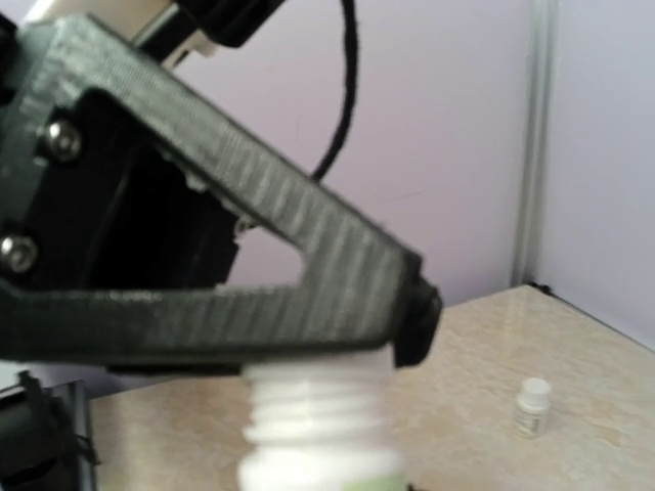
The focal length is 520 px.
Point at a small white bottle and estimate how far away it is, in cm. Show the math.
Pixel: (533, 401)
Edge pixels: (516, 405), (549, 410)
Apparent size = sqrt((549 - 516)^2 + (410 - 405)^2) = 33 px
True size ≈ 3.5 cm
Depth = focal length * true size / apparent size = 520 * 3.5 / 33 = 55.2 cm
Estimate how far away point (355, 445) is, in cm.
7.5
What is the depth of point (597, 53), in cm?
69.3
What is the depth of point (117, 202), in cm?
9.5
